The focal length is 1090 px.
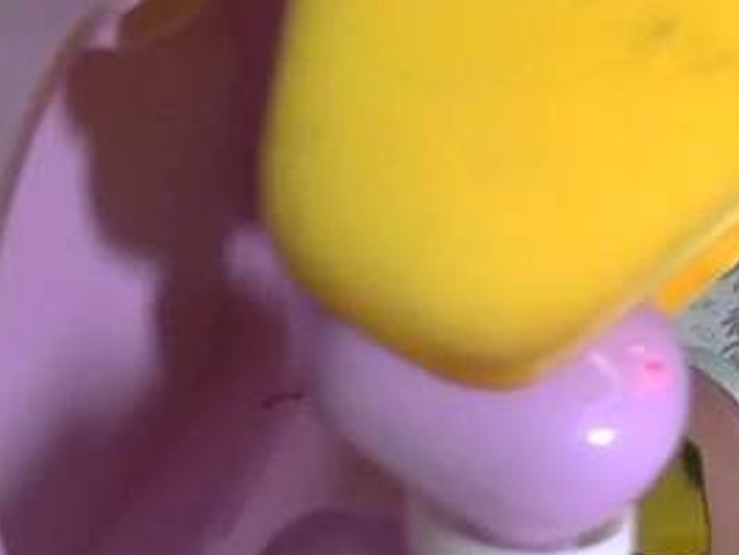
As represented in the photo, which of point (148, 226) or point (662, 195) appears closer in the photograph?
point (662, 195)

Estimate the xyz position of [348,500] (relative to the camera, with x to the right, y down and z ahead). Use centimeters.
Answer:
(-0.1, 1.4, 7.0)

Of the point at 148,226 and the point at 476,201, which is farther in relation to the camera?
the point at 148,226

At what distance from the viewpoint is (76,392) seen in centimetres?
7.0

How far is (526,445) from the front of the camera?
5.1 cm

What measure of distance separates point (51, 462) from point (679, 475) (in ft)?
0.14

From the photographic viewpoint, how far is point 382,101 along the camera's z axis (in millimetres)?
46

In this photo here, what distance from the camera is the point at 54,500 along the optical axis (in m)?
0.07

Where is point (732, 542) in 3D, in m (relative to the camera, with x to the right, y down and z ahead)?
(0.023, 0.017, 0.068)

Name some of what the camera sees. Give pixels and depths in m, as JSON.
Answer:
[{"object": "purple earbud", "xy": [509, 442], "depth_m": 0.051}]

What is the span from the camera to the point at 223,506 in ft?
0.23

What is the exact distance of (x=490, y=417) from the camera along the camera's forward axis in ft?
0.17

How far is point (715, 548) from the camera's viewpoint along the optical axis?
67 millimetres

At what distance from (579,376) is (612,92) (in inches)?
0.56

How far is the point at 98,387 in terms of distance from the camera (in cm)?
7.3
